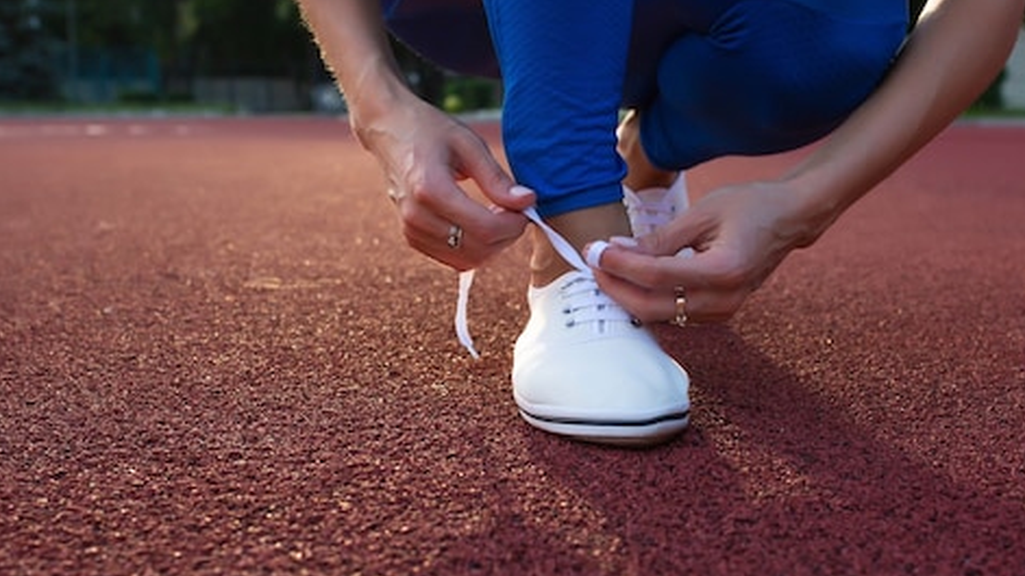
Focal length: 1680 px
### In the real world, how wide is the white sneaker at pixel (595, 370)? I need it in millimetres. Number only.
80

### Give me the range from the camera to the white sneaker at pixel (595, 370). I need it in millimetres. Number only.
946

